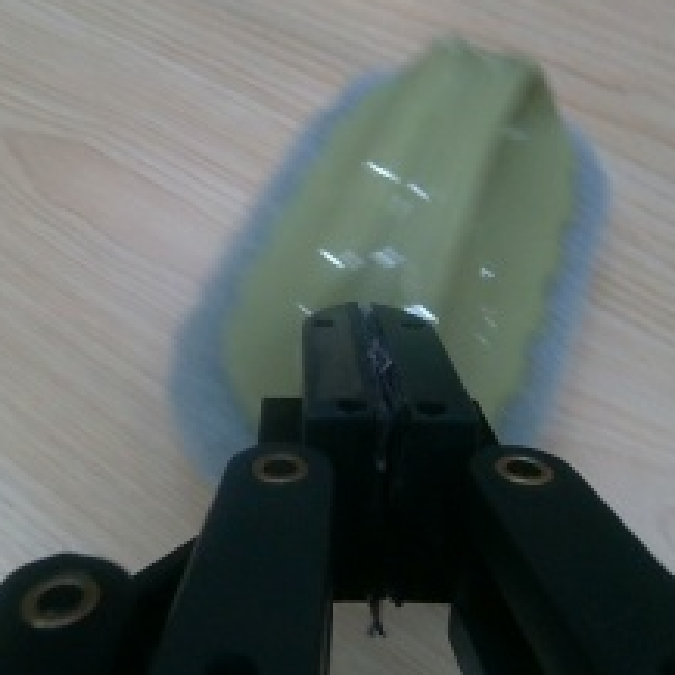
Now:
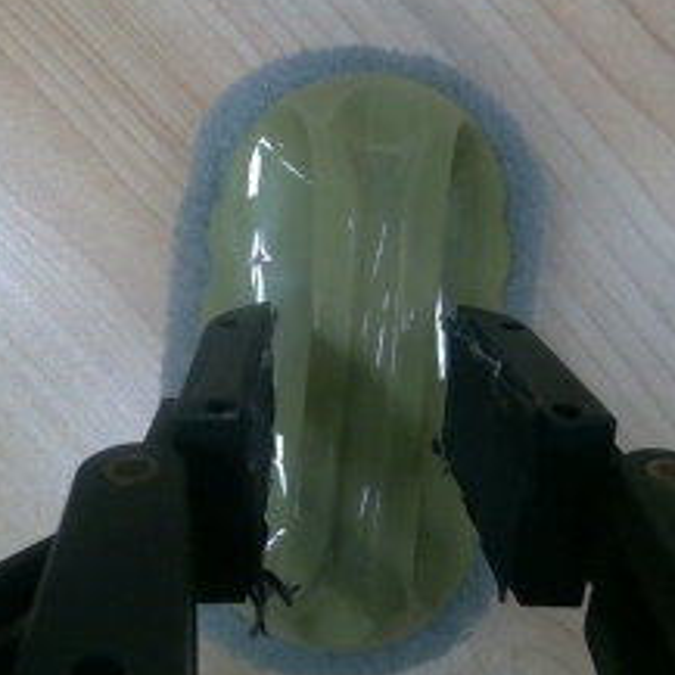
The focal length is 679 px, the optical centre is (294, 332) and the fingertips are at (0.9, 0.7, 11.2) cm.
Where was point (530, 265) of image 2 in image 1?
[583, 226]
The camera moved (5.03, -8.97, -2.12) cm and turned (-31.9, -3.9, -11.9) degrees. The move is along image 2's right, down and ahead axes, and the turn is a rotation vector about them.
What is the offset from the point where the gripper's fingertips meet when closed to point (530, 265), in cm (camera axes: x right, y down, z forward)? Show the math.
Same point in image 1: (583, 226)
Lens distortion: small
Without the rotation = (583, 226) rotated by (31.9, 3.9, 11.9) degrees = (797, -164)
Disparity in y = -164 - 265 = -429 px
Pixels from centre = -164 - 332 = -496 px
Depth = (focal length × move down - pixels from centre × move ahead) / disparity = (679 × (-8.97) - (-496) × (-2.12)) / (-429) = (-6090.63 - 1051.52) / (-429) = -7142.15 / (-429) = 16.6 cm
Right of the camera = (x - centre x) × depth / focal length = (530 - 294) × 16.6 / 679 = 5.8 cm
Down from the camera = (y - centre y) × depth / focal length = (265 - 332) × 16.6 / 679 = -1.6 cm
From the fingertips = (right, down, depth) - fingertips = (5.8, -1.6, 16.6) - (0.9, 0.7, 11.2) = (4.9, -2.3, 5.4) cm
Between the fingers? no
